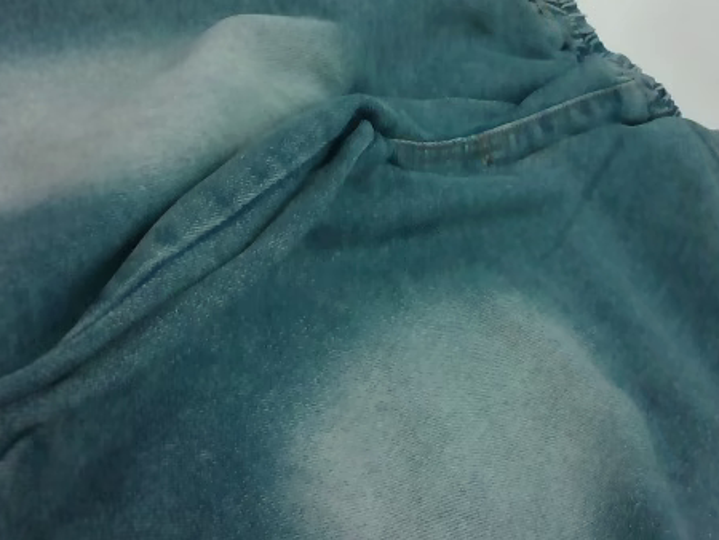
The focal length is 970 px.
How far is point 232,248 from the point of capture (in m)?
0.276

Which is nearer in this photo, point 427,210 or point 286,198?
point 286,198

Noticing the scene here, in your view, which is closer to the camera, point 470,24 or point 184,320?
point 184,320

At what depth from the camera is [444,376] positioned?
1.044 feet

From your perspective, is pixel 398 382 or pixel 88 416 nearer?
pixel 88 416

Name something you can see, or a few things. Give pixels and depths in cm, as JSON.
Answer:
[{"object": "waist", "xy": [579, 31], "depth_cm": 54.4}, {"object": "shorts", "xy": [309, 325], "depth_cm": 30.6}]

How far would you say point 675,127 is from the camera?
18.67 inches

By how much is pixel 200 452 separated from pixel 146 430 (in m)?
0.015

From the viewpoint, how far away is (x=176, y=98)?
1.054 feet

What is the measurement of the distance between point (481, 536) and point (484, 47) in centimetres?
26.7

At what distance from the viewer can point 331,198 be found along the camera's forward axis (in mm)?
310

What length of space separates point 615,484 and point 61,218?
0.628 feet

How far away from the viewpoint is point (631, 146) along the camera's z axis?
45.9 centimetres

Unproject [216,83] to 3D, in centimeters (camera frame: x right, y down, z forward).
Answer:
(-5.0, -6.5, 33.7)

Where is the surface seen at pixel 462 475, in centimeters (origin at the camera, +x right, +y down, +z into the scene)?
(3.0, 6.1, 29.0)

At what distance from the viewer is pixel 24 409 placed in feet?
0.709

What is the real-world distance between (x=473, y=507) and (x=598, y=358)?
10.3 centimetres

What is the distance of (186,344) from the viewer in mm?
275
